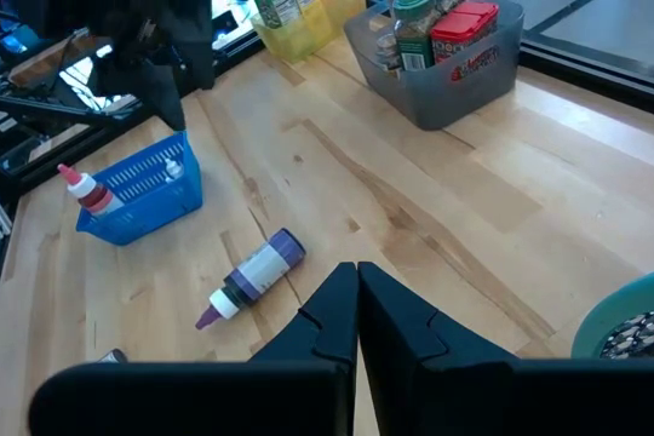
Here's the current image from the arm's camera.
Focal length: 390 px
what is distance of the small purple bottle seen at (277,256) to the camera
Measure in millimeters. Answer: 361 mm
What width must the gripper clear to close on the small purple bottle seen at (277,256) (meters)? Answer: 0.034 m
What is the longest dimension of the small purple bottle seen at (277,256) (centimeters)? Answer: 12.1 cm
